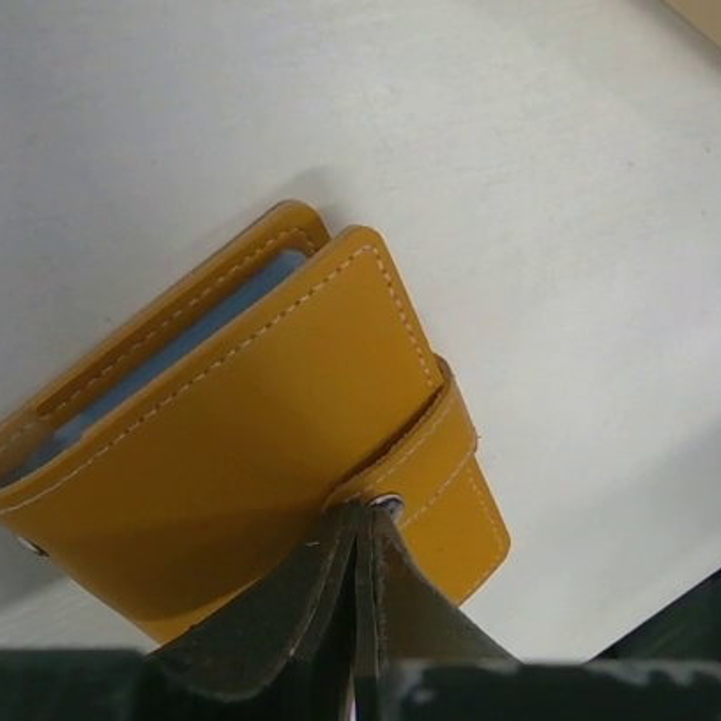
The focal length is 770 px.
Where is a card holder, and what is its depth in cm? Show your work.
Position in the image: (264, 405)
Edges: (110, 604), (432, 353)
Size in the image = sqrt((432 - 110)^2 + (604 - 353)^2) = 408 px
Physical size: about 7.3 cm
Depth = focal length * physical size / size in the image = 770 * 7.3 / 408 = 13.8 cm
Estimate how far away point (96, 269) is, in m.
0.120
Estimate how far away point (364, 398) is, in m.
0.139
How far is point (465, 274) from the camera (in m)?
0.168
